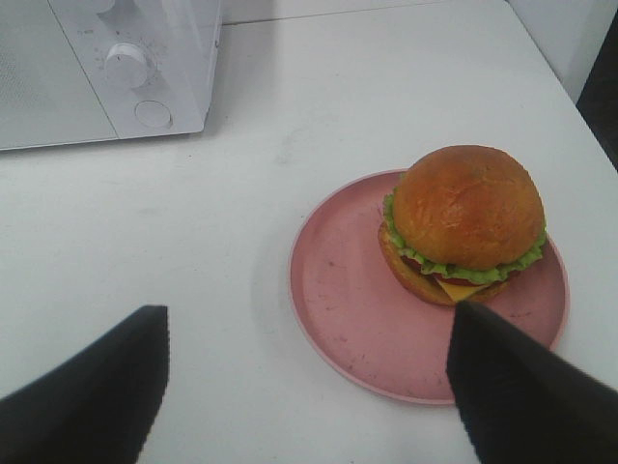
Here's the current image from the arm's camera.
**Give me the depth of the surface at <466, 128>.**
51.4 cm

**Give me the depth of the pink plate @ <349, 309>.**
39.0 cm

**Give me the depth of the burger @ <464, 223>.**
32.4 cm

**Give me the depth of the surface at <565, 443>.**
7.3 cm

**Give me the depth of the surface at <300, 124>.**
54.0 cm

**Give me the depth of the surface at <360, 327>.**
37.9 cm

